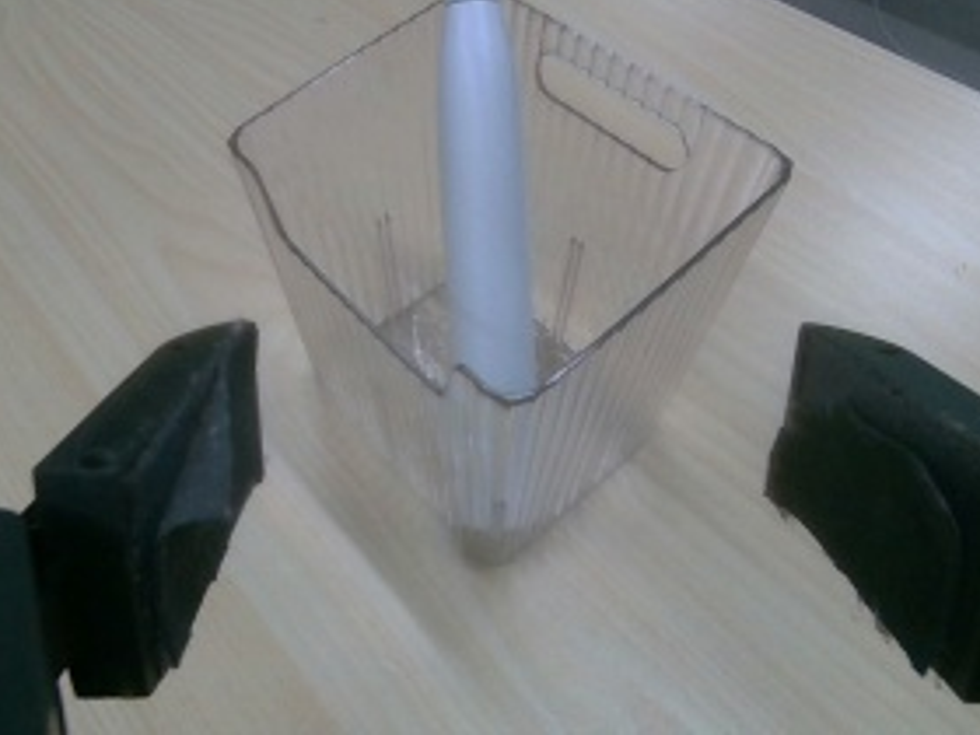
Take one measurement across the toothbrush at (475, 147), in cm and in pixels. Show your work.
Real span ≈ 2.1 cm
Endpoints: (444, 150), (521, 144)
Span in the image = √((521 − 444)² + (150 − 144)²) = 77 px
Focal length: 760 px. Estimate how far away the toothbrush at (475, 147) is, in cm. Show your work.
Distance from the camera = focal length × real span / span in the image = 760 × 2.1 / 77 = 20.7 cm
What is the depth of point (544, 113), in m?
0.228
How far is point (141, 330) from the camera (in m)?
0.288
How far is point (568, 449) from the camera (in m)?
0.187
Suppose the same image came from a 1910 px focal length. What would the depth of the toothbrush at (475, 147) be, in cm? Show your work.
Distance from the camera = focal length × real span / span in the image = 1910 × 2.1 / 77 = 52.1 cm
